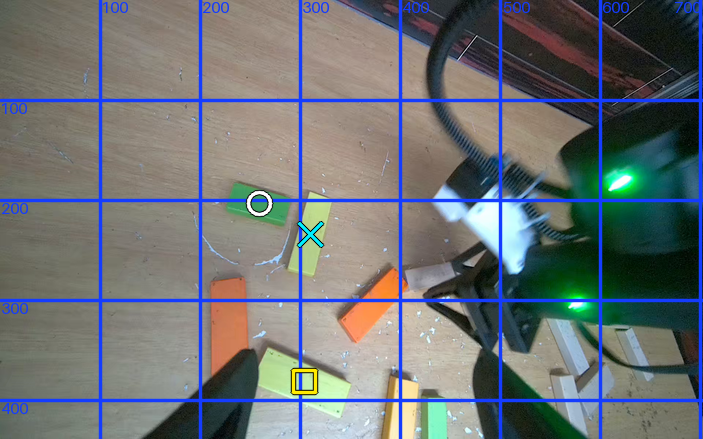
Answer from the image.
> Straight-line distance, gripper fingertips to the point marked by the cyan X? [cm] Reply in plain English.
Close to 19.3 centimeters.
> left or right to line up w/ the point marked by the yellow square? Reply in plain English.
Looks like left.
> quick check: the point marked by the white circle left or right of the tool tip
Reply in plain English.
Left, as far as I can tell.
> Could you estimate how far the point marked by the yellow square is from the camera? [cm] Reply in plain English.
Roughly 22.9 centimeters.
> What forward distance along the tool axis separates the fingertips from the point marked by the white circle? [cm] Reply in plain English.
It's 18.3 centimeters.
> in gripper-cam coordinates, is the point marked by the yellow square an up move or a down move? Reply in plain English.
Down.
